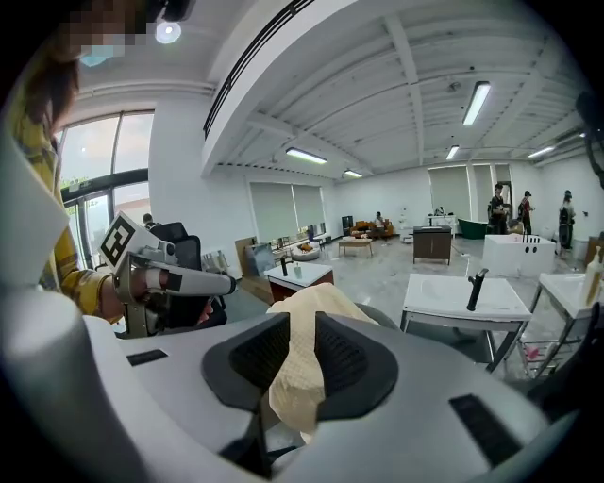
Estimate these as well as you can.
Question: depth of pixel (244, 293)
Answer: about 2.07 metres

Question: Which object, pixel (333, 243) or pixel (198, 203), has more distance to the camera?
Answer: pixel (333, 243)

Question: Distance of pixel (415, 287) from camera < 0.37 metres?
Answer: no

Question: Work out how far pixel (249, 191) is from pixel (415, 287).
Answer: about 3.95 metres

Question: Say the depth of pixel (279, 204).
Answer: about 4.35 metres

